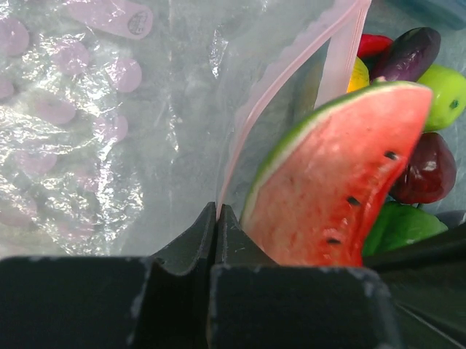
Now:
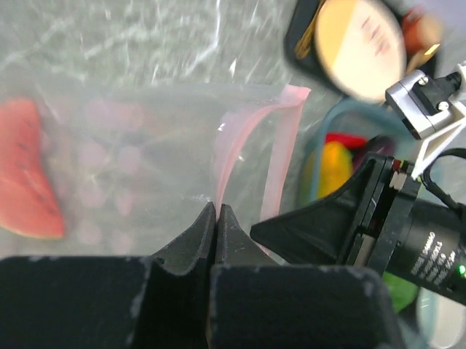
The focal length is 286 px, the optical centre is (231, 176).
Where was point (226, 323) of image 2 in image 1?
on the gripper
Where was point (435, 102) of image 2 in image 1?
moved
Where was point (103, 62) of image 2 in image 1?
out of view
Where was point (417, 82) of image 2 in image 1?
moved
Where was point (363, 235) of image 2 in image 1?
moved
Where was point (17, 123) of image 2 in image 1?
out of view
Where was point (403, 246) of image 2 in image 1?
moved
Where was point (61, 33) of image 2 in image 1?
out of view
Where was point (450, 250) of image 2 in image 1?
moved
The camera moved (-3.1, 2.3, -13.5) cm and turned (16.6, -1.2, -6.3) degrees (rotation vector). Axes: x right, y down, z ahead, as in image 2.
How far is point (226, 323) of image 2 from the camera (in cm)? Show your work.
In image 1: it moves with the camera, so can't triangulate
Estimated depth ≈ 2.9 cm
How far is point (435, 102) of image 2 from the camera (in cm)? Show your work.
In image 1: it moved, so can't triangulate
Estimated depth ≈ 16.9 cm
